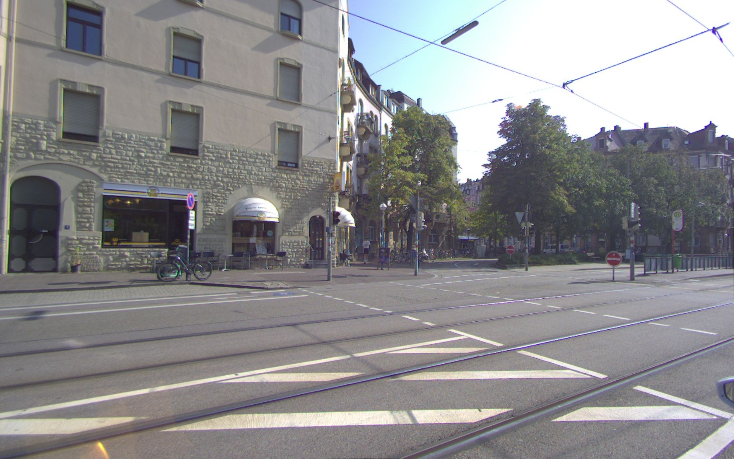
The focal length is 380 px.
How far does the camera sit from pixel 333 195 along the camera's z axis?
70.3ft

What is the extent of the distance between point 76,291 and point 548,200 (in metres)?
30.3

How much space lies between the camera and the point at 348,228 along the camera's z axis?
104 ft

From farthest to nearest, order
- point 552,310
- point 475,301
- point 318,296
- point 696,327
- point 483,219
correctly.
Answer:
1. point 483,219
2. point 318,296
3. point 475,301
4. point 552,310
5. point 696,327

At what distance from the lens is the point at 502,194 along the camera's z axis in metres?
32.3

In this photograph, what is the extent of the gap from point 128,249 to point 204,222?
3.23 metres

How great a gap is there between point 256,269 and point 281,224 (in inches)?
129

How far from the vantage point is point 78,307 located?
8676mm

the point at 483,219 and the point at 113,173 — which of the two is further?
the point at 483,219

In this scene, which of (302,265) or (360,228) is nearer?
(302,265)

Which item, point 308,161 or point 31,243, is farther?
point 308,161

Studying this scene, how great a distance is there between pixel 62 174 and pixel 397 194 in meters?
20.0

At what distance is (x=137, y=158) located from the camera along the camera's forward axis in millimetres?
16284

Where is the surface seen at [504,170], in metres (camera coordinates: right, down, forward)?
(10.96, -4.81, 30.72)

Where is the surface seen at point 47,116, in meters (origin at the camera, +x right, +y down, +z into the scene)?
(-12.52, -4.35, 14.64)

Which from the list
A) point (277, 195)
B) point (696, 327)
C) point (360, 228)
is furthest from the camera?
point (360, 228)

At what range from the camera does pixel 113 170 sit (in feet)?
51.8

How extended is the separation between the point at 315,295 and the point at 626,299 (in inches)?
332

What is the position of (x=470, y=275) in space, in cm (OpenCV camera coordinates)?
(461, 192, 1723)

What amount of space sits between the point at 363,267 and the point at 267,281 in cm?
719

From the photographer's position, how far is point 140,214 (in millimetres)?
20962

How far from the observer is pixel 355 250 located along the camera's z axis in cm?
3315

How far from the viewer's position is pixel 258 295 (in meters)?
10.9
